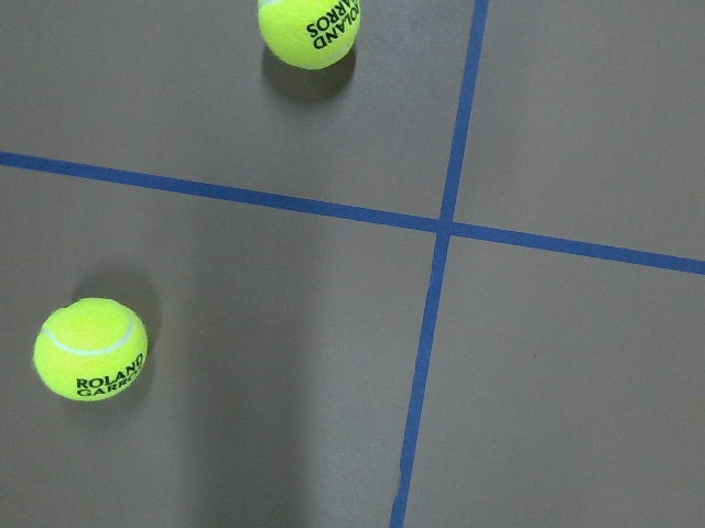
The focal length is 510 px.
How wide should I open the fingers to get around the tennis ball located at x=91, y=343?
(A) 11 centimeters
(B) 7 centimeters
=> B
